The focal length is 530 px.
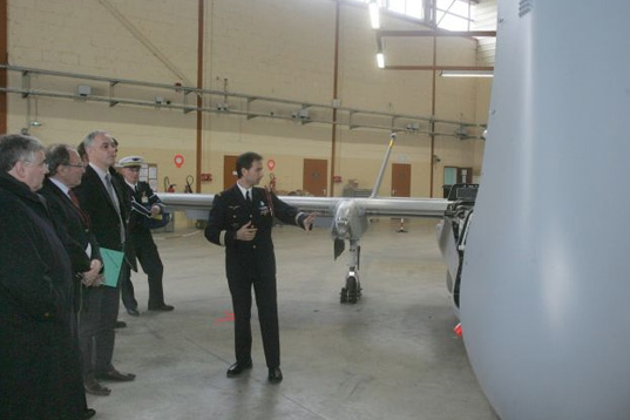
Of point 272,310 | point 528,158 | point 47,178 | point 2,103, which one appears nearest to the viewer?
point 528,158

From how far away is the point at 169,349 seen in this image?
15.9ft

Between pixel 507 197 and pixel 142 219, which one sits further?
pixel 142 219

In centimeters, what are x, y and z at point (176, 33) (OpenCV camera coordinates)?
(-350, -447, 1351)

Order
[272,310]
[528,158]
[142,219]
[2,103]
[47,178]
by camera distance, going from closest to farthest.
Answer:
[528,158]
[47,178]
[272,310]
[142,219]
[2,103]

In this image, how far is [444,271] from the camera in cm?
912

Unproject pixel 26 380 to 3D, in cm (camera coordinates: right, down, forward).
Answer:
(-106, 63, 196)

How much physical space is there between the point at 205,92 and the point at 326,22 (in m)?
5.00

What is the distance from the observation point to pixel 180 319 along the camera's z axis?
5.84m

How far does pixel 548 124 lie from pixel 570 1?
17.5 inches

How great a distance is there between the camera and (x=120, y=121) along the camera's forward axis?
12.8 meters

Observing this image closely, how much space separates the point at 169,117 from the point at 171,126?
0.21 m

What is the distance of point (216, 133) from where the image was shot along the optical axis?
1436 centimetres

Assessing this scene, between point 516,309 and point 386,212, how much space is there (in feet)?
14.4

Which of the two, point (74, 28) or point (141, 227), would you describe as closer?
point (141, 227)

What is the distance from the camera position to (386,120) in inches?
717

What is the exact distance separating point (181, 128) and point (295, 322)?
30.2 ft

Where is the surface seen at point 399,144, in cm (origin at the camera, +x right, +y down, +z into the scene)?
(305, -234, 1889)

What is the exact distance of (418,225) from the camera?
1787 cm

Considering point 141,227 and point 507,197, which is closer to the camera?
point 507,197

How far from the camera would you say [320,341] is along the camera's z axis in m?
5.06

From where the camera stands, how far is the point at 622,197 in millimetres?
1682

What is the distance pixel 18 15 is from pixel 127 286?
27.4ft
